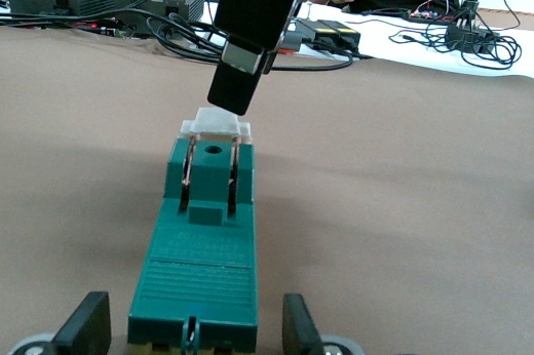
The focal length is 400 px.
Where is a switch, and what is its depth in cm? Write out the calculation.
Location: (200, 266)
Edges: (150, 239), (256, 245)
Span in the image = sqrt((256 - 150)^2 + (245 - 239)^2) = 106 px
Real span: about 4.3 cm
Depth = focal length * real span / span in the image = 400 * 4.3 / 106 = 16.2 cm
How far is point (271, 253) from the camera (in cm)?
20.4
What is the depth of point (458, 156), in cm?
32.8
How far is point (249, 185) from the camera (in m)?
0.184
